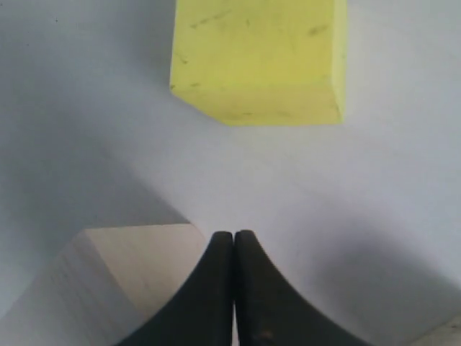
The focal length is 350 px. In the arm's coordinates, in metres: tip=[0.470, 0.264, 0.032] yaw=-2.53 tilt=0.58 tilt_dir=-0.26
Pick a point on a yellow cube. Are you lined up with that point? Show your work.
Yellow cube: pixel (255, 61)
Where the gripper would land: (275, 237)
Offset right in the image ≈ 0.005 m (measured parallel to the ground, though from here the point appears left of the landing spot)
Offset up in the image ≈ 0.067 m
Image right, in the arm's axes = (cos(yaw), sin(yaw)) = (cos(-2.53), sin(-2.53)) = (-0.819, -0.574)
Image up, in the arm's axes = (-sin(yaw), cos(yaw)) = (0.574, -0.819)
Move = offset right * image right + offset up * image up = 0.005 * (-0.819, -0.574) + 0.067 * (0.574, -0.819) = (0.034, -0.058) m
New position = tip + move = (0.470, 0.264) + (0.034, -0.058) = (0.504, 0.206) m
Distance to move = sqrt(0.034^2 + (-0.058)^2) = 0.067 m
Lined up (within 0.02 m)? 0.067 >= 0.02, so no
